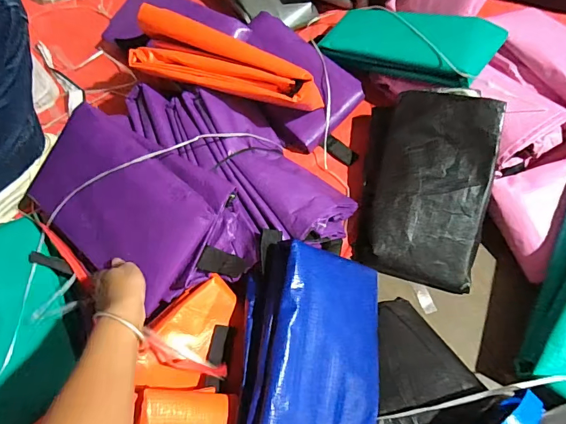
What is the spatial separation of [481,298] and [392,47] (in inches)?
18.63

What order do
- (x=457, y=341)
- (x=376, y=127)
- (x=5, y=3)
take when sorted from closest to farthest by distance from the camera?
(x=5, y=3) → (x=457, y=341) → (x=376, y=127)

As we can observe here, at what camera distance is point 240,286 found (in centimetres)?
55.4

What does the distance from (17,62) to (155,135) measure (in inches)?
8.44

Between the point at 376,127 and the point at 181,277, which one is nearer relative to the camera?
the point at 181,277

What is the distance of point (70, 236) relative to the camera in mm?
559

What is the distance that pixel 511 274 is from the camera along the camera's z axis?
0.65 metres

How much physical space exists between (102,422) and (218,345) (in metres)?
0.22

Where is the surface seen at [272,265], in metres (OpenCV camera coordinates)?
(-0.015, 0.069, 0.510)

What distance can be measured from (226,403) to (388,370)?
224mm

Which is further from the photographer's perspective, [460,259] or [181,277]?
[460,259]

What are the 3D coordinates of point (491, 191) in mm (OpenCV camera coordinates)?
(336, -34, 650)

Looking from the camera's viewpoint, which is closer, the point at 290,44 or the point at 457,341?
the point at 457,341

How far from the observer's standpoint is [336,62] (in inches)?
30.51

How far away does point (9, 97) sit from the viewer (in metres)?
0.50

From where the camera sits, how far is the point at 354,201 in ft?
2.20

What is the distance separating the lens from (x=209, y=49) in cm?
61.5

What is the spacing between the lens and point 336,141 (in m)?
0.76

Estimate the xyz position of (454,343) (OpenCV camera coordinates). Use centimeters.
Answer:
(25.4, 19.4, 60.8)

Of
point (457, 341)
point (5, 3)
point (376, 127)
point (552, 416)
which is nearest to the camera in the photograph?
point (5, 3)

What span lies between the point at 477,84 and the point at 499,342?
41.8 centimetres

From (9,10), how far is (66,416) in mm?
453

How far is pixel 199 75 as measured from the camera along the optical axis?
24.03 inches
